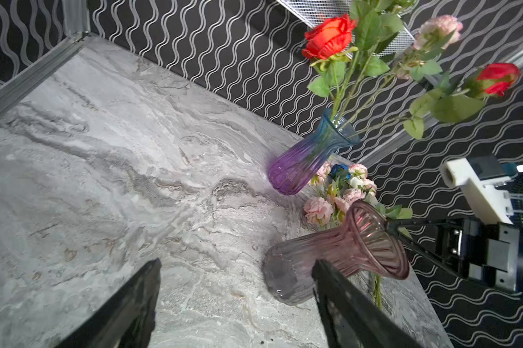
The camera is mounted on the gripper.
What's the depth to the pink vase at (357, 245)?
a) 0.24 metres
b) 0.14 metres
a
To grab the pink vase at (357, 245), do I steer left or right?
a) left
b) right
b
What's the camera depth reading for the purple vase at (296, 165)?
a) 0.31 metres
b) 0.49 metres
b
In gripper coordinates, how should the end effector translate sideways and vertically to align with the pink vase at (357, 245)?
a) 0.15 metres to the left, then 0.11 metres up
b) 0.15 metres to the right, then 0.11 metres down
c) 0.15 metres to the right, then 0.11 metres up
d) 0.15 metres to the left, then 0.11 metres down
b
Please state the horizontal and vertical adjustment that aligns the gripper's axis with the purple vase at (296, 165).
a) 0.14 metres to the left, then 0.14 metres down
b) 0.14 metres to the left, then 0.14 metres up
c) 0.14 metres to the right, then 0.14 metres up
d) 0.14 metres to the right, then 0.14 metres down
d
